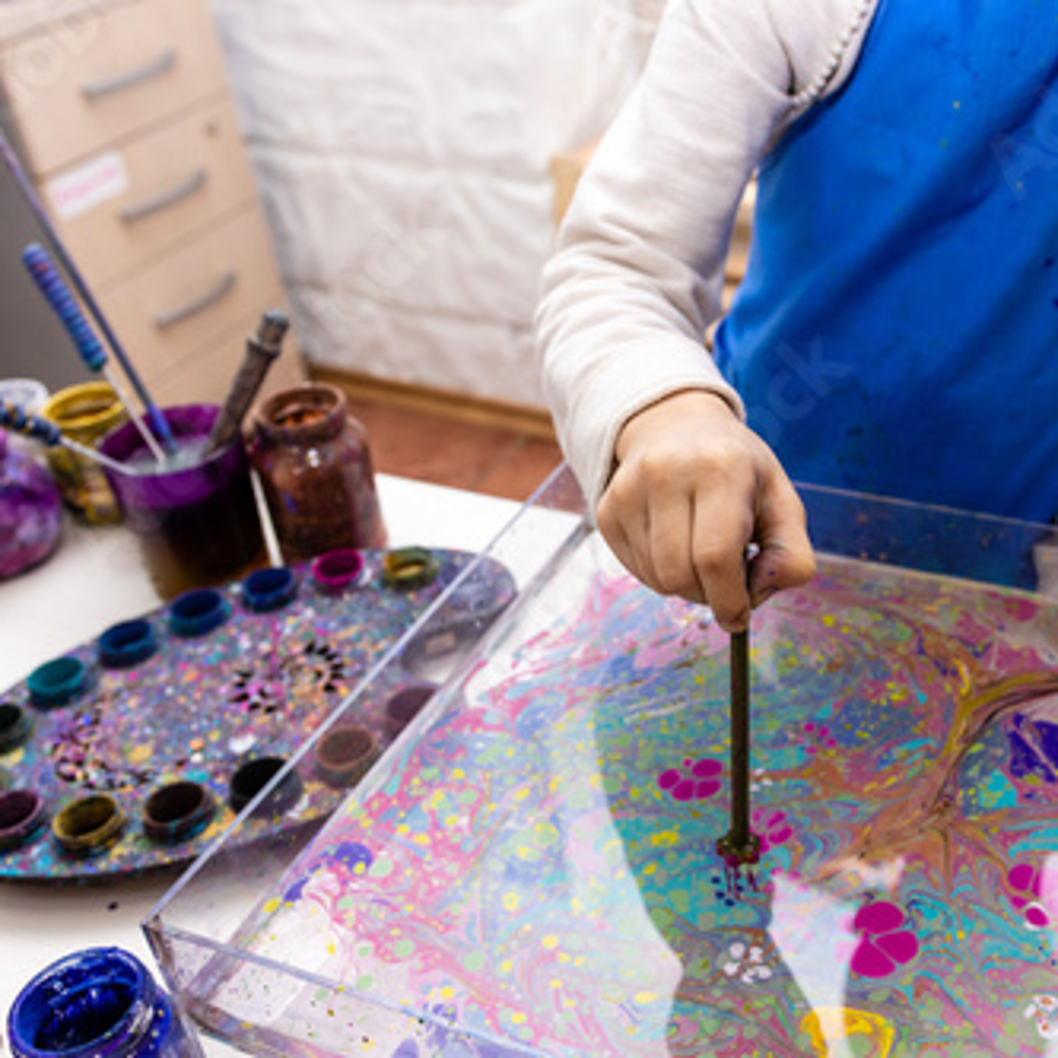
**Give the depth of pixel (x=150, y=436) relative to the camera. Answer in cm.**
94.0

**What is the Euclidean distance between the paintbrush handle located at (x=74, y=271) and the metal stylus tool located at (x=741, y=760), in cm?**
43.8

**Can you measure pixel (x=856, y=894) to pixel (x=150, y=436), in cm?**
45.3

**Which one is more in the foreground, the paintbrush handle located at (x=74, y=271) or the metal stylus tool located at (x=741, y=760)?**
metal stylus tool

